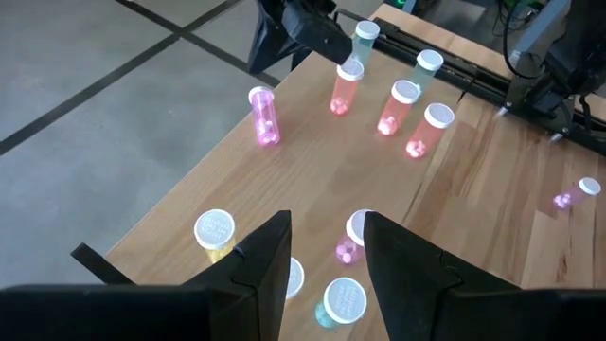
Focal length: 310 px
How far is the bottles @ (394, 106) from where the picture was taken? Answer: 30.9 cm.
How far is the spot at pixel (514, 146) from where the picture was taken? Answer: 56.4 cm.
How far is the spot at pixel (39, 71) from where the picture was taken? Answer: 161.7 cm.
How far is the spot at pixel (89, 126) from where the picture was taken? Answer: 146.6 cm.
